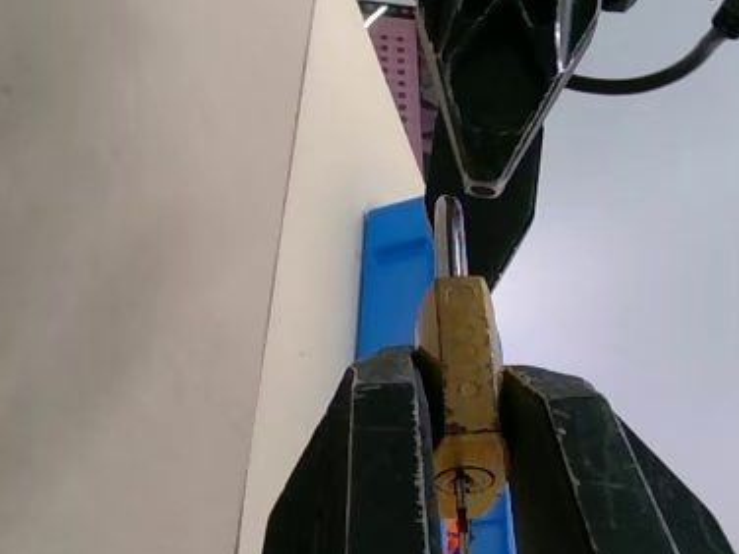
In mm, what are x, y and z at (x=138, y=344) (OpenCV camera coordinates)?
(-80, 24, 270)

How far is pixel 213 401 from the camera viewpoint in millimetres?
310

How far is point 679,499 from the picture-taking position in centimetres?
6.6

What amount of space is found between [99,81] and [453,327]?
216mm

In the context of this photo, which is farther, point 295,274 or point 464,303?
point 295,274

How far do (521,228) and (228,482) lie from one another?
200 mm

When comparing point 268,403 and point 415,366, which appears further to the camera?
point 268,403

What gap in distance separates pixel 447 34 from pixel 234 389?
238 mm

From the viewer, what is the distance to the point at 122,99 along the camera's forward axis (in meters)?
0.29

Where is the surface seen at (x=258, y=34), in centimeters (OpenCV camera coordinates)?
(-6.0, -13.2, 43.9)

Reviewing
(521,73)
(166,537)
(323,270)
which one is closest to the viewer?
(521,73)

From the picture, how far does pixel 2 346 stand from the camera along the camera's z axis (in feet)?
0.69

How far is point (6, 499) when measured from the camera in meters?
0.20

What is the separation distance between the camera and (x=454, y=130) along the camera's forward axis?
4.82 inches

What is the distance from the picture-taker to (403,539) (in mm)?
60

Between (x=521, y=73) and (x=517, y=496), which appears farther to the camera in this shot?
(x=521, y=73)

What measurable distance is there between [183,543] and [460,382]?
20.8 centimetres

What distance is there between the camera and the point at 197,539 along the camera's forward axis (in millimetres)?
278

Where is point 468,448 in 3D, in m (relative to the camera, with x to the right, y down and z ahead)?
(0.012, 0.020, 0.089)

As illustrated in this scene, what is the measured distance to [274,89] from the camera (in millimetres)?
447

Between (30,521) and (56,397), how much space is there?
0.119 feet

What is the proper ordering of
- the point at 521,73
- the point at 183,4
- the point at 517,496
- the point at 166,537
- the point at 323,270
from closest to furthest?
the point at 517,496 → the point at 521,73 → the point at 166,537 → the point at 183,4 → the point at 323,270

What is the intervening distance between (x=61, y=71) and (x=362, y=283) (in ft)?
0.90
